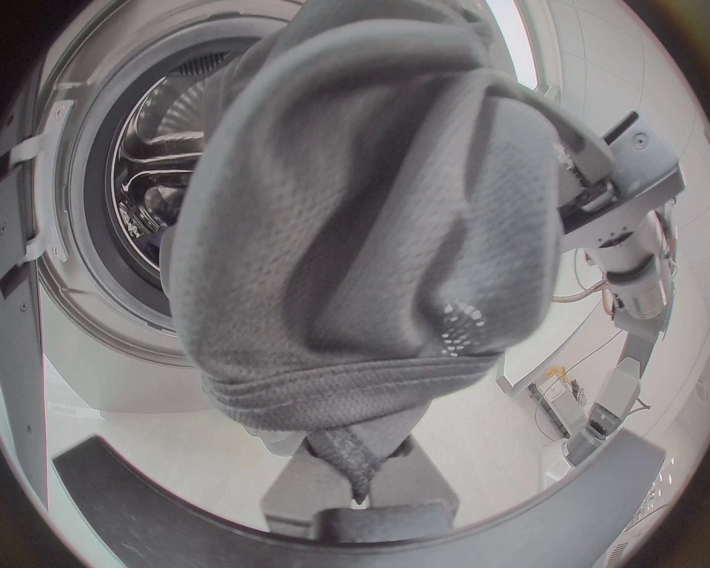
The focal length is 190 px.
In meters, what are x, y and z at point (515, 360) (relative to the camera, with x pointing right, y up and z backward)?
(1.456, -0.692, -1.346)

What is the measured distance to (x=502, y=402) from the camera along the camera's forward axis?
3.541 feet

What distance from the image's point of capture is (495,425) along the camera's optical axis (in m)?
0.830

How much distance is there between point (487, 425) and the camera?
80.4 cm

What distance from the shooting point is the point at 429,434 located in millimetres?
596

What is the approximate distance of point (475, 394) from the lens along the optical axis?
3.231ft

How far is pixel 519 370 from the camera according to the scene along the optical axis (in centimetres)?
122.5

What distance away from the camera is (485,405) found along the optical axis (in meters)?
0.947

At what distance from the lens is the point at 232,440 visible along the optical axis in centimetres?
30.8

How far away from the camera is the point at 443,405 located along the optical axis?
0.770m
